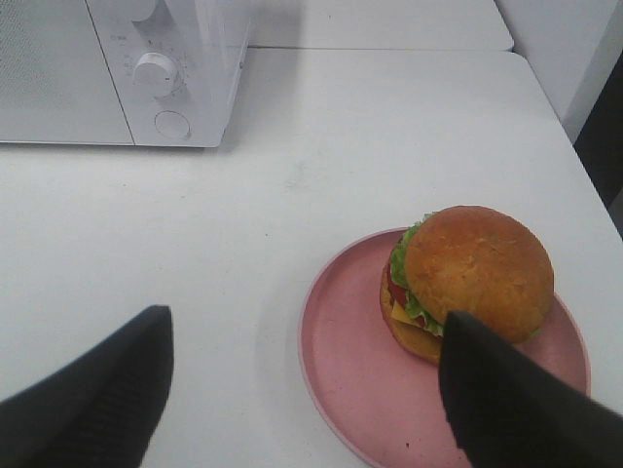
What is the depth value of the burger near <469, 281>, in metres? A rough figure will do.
Around 0.31 metres
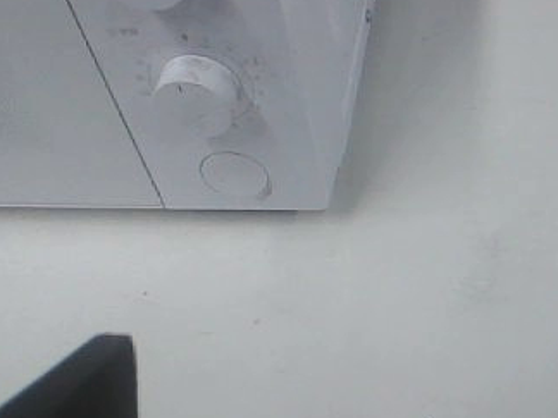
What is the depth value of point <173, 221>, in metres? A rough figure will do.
Around 0.50 metres
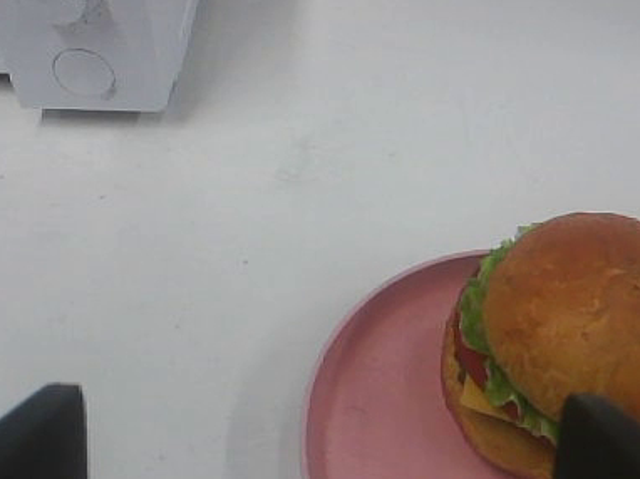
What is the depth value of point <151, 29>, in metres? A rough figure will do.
Around 0.48 metres
